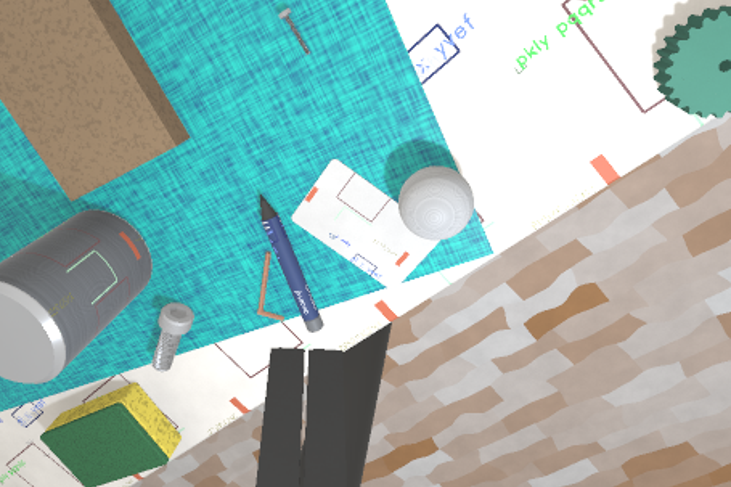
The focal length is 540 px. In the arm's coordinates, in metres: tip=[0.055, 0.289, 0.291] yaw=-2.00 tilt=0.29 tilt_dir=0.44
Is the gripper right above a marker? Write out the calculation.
Marker: pixel (289, 267)
Going straight down, the gripper lands at: (397, 130)
Offset right in the picture: about -0.060 m
Offset up in the picture: about -0.097 m
Picture right, in the arm's axes = (cos(yaw), sin(yaw)) = (cos(-2.00), sin(-2.00)) = (-0.416, -0.909)
Picture up, in the arm's axes = (-sin(yaw), cos(yaw)) = (0.909, -0.416)
Move = offset right * picture right + offset up * picture up = -0.060 * (-0.416, -0.909) + (-0.097) * (0.909, -0.416) = (-0.063, 0.095) m
Target = tip + move = (0.055, 0.289) + (-0.063, 0.095) = (-0.008, 0.384) m
Distance to move = sqrt((-0.063)^2 + 0.095^2) = 0.114 m
Lined up (within 0.02 m)? 0.114 >= 0.02, so no
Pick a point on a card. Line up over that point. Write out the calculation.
Card: pixel (362, 225)
Going straight down, the gripper lands at: (397, 130)
Offset right in the picture: about -0.016 m
Offset up in the picture: about -0.064 m
Picture right, in the arm's axes = (cos(yaw), sin(yaw)) = (cos(-2.00), sin(-2.00)) = (-0.416, -0.909)
Picture up, in the arm's axes = (-sin(yaw), cos(yaw)) = (0.909, -0.416)
Move = offset right * picture right + offset up * picture up = -0.016 * (-0.416, -0.909) + (-0.064) * (0.909, -0.416) = (-0.052, 0.041) m
Target = tip + move = (0.055, 0.289) + (-0.052, 0.041) = (0.003, 0.330) m
Distance to move = sqrt((-0.052)^2 + 0.041^2) = 0.066 m
Already lined up (within 0.02 m)? 0.066 >= 0.02, so no
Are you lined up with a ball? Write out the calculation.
Ball: pixel (436, 203)
Going straight down, the gripper lands at: (397, 130)
Offset right in the picture: about 0.028 m
Offset up in the picture: about -0.026 m
Picture right, in the arm's axes = (cos(yaw), sin(yaw)) = (cos(-2.00), sin(-2.00)) = (-0.416, -0.909)
Picture up, in the arm's axes = (-sin(yaw), cos(yaw)) = (0.909, -0.416)
Move = offset right * picture right + offset up * picture up = 0.028 * (-0.416, -0.909) + (-0.026) * (0.909, -0.416) = (-0.035, -0.015) m
Target = tip + move = (0.055, 0.289) + (-0.035, -0.015) = (0.020, 0.274) m
Distance to move = sqrt((-0.035)^2 + (-0.015)^2) = 0.038 m
Lined up (within 0.02 m)? 0.038 >= 0.02, so no
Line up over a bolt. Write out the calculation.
Bolt: pixel (289, 21)
Going straight down, the gripper lands at: (397, 130)
Offset right in the picture: about -0.066 m
Offset up in the picture: about 0.057 m
Picture right, in the arm's axes = (cos(yaw), sin(yaw)) = (cos(-2.00), sin(-2.00)) = (-0.416, -0.909)
Picture up, in the arm's axes = (-sin(yaw), cos(yaw)) = (0.909, -0.416)
Move = offset right * picture right + offset up * picture up = -0.066 * (-0.416, -0.909) + 0.057 * (0.909, -0.416) = (0.079, 0.036) m
Target = tip + move = (0.055, 0.289) + (0.079, 0.036) = (0.134, 0.325) m
Distance to move = sqrt(0.079^2 + 0.036^2) = 0.087 m
Already lined up (within 0.02 m)? 0.087 >= 0.02, so no
